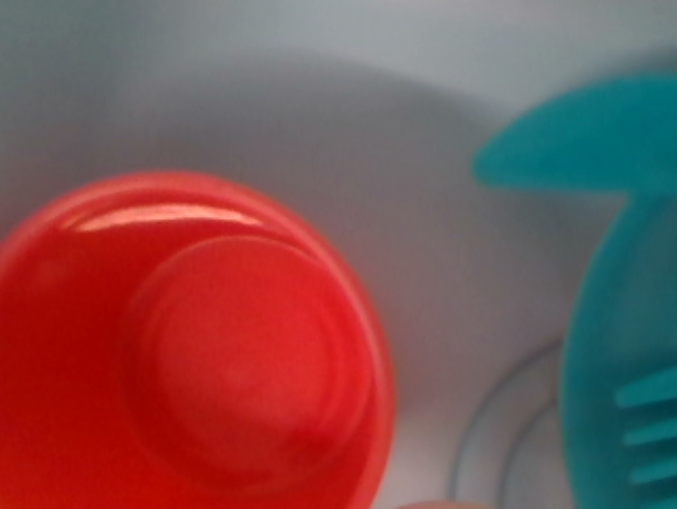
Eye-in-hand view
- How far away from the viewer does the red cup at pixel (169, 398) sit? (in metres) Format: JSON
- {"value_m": 0.21}
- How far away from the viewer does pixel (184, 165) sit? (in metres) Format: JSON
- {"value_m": 0.21}
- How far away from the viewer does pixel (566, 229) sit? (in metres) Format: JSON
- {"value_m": 0.20}
